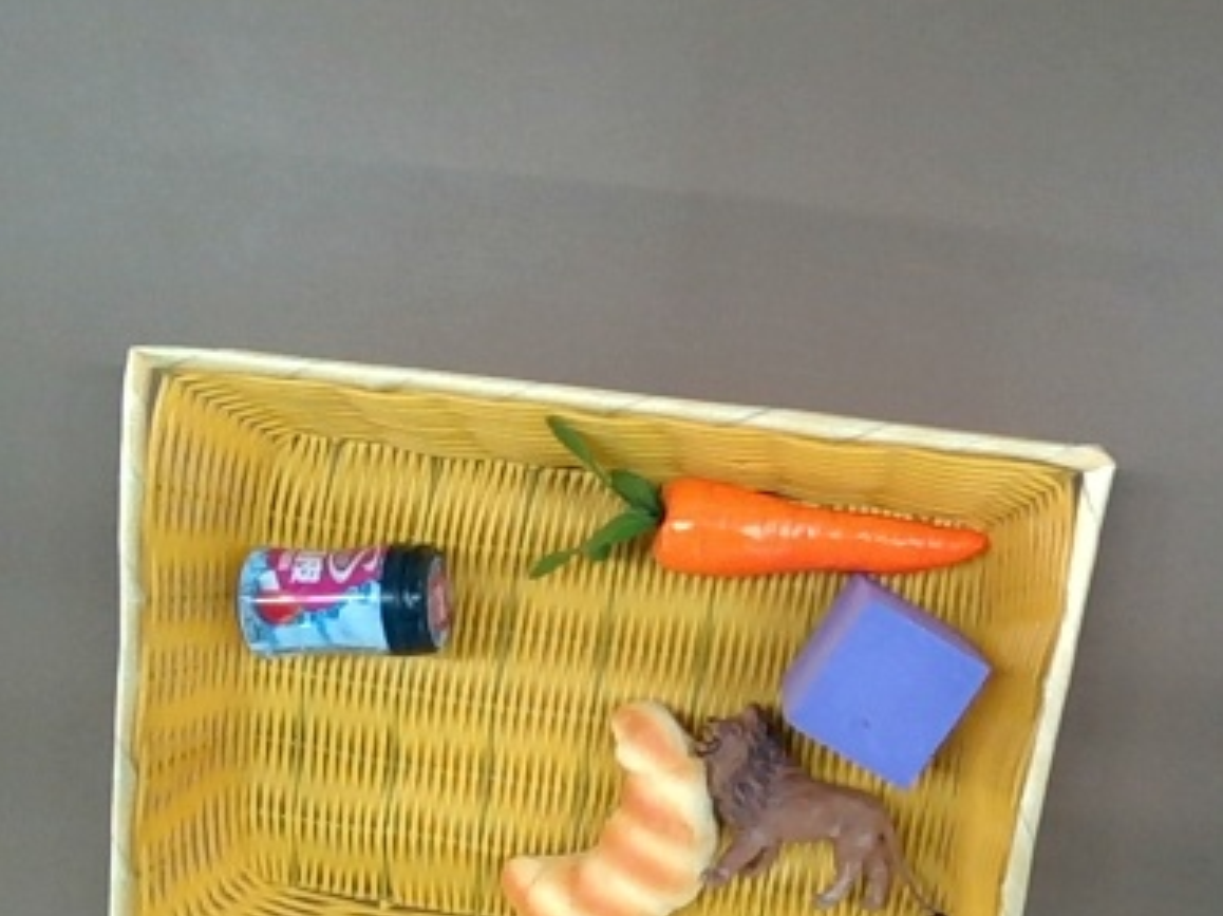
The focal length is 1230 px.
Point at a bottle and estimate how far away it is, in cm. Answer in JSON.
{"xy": [381, 597], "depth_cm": 50.5}
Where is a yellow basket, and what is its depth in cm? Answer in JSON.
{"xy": [324, 809], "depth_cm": 57.4}
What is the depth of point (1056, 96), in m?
0.51
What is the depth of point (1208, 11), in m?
0.51
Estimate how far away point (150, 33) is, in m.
0.52
